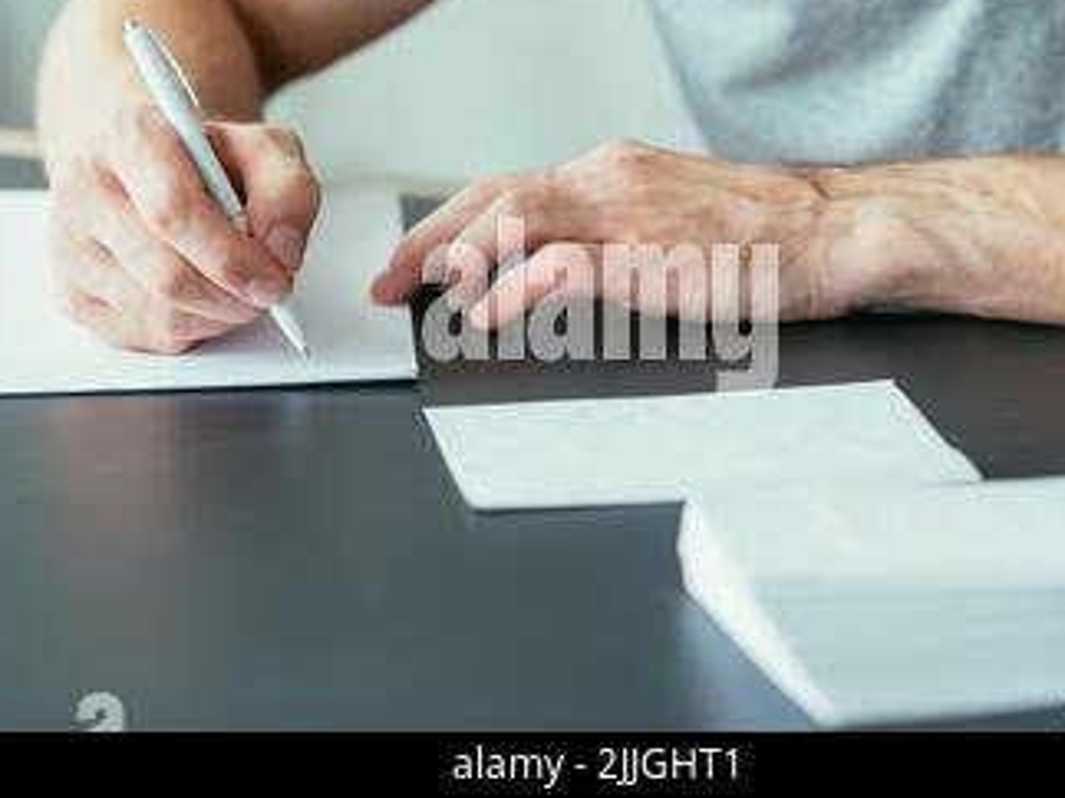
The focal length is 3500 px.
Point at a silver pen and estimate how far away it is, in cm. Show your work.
Location: (196, 143)
Opposite edges: (133, 21), (308, 354)
Size in pixels = sqrt((308 - 133)^2 + (354 - 21)^2) = 376 px
Real size: about 13.7 cm
Depth = focal length * real size / size in pixels = 3500 * 13.7 / 376 = 127.5 cm
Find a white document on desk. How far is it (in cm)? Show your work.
Location: (690, 443)
Opposite edges: (446, 456), (954, 450)
Size in pixels = sqrt((954 - 446)^2 + (456 - 450)^2) = 508 px
Real size: about 16.8 cm
Depth = focal length * real size / size in pixels = 3500 * 16.8 / 508 = 115.7 cm
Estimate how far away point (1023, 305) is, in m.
1.291
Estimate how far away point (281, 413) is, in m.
1.199
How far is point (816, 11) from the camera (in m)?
1.546
